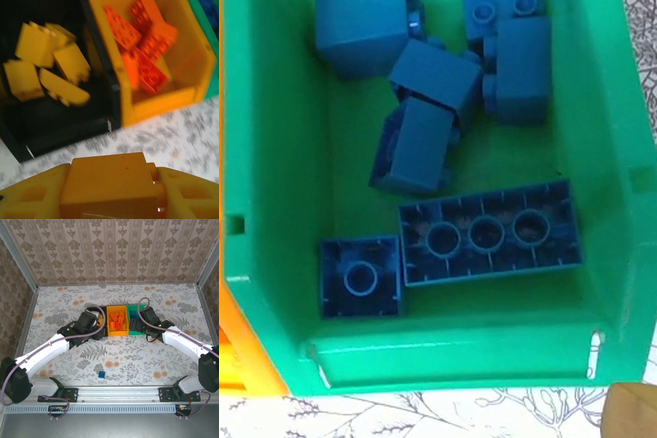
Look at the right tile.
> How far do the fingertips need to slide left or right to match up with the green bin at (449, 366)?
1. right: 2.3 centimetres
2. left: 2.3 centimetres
1
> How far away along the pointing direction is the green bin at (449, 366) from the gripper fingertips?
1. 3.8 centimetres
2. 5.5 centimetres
2
